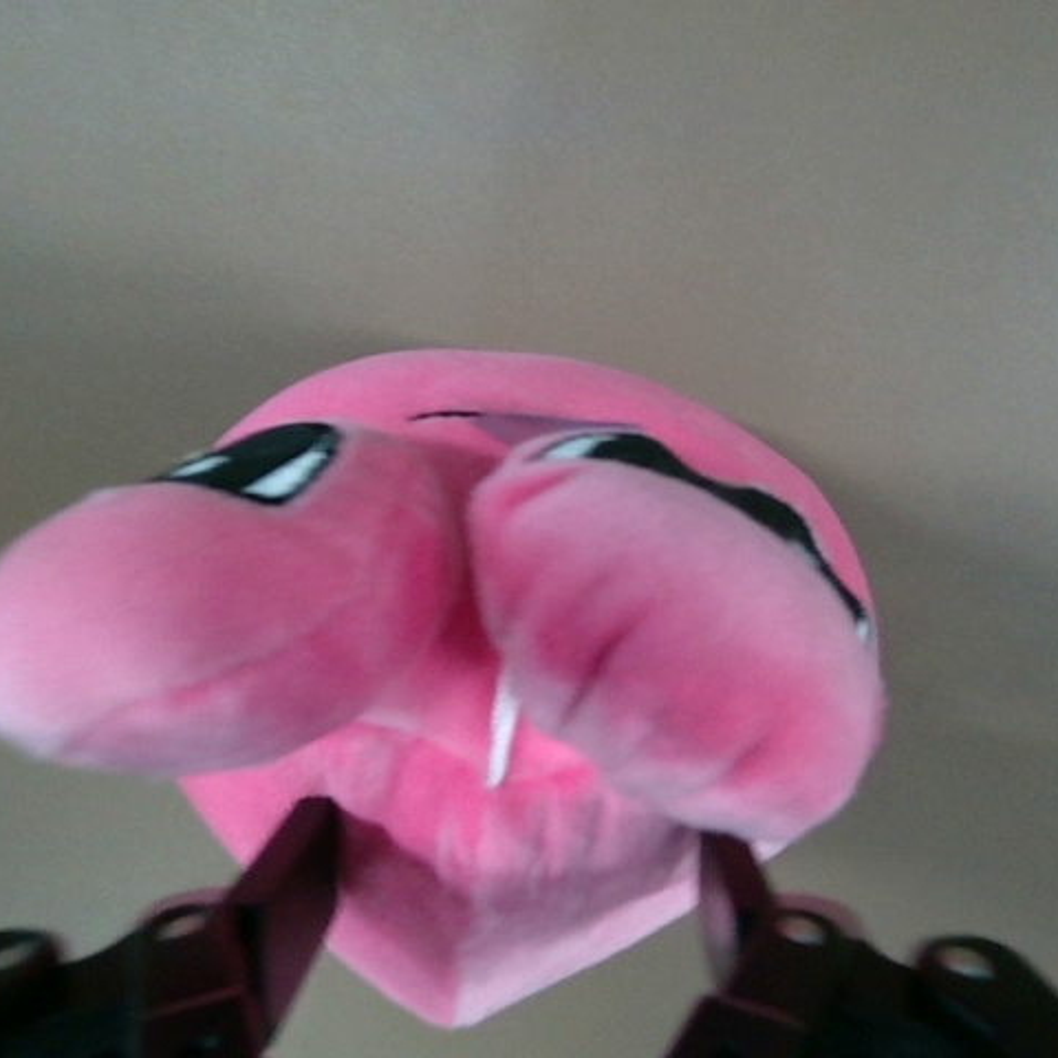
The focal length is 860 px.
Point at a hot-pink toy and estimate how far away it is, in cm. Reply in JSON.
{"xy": [510, 605], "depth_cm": 9.6}
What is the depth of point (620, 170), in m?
0.242
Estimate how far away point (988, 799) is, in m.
0.287
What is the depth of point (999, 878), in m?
0.295
